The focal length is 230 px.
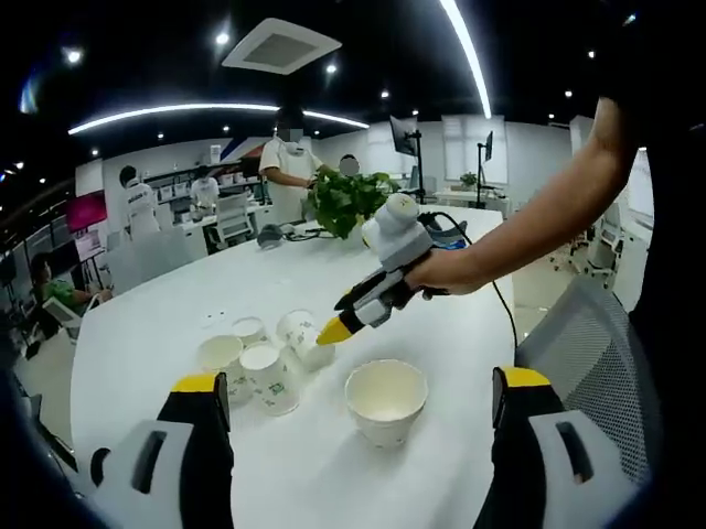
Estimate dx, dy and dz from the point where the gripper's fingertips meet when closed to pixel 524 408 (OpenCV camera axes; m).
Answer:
(0.064, 0.003, -0.067)

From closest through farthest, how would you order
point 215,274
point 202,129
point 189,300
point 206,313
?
point 206,313 < point 189,300 < point 215,274 < point 202,129

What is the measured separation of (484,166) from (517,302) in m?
4.209

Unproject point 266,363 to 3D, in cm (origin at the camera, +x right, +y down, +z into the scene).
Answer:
(-10.7, 11.5, 23.9)

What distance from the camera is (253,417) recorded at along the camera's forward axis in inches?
9.52

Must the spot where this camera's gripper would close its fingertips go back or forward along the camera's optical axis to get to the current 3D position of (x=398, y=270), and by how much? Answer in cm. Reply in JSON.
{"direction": "forward", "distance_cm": 13.9}

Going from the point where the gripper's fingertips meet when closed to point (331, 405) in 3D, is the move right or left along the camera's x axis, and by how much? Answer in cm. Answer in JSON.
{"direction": "left", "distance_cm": 3.3}

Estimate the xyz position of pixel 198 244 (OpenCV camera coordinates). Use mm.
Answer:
(-1898, -233, 2287)

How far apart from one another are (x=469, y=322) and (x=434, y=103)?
5.711m

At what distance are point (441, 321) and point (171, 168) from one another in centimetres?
542.7

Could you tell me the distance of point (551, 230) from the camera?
19.3 centimetres

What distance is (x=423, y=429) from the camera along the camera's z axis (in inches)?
8.73

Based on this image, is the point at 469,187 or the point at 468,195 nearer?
the point at 468,195

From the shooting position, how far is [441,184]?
17.544 ft

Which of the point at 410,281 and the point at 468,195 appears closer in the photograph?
the point at 410,281

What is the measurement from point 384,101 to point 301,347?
563.5cm

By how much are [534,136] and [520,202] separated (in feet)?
5.746

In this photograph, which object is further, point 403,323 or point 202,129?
point 202,129

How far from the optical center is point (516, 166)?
13.861 feet

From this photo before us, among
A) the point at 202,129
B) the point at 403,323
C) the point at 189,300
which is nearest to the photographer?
the point at 403,323

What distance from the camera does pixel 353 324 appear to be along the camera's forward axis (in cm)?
26.1

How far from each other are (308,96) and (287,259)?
4.522 metres

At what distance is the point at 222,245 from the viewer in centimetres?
266.1

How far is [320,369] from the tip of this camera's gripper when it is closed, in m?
0.245

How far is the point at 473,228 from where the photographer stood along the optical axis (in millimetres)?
1118

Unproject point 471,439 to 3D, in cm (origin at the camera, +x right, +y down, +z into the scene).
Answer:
(13.4, 20.7, 19.2)

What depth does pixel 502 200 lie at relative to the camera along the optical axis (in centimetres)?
273.9
